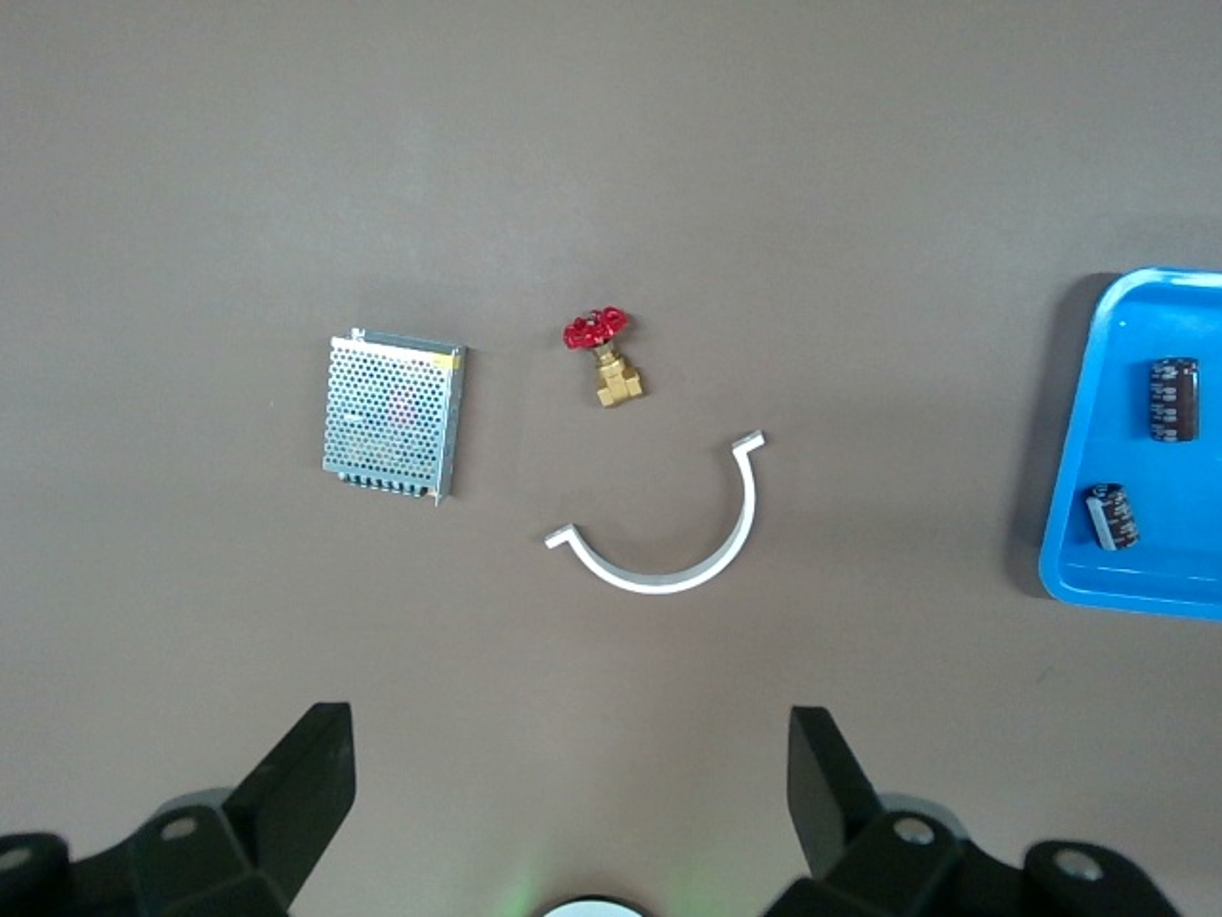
### If the camera pans steadily, which direction, right or left, makes the tray at 1159,314 drop out of view soonest?
left

### Imagine arms parked at each side of the frame. Which arm, left or right, would need to stretch less to reach the dark brown electrolytic capacitor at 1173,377?
right

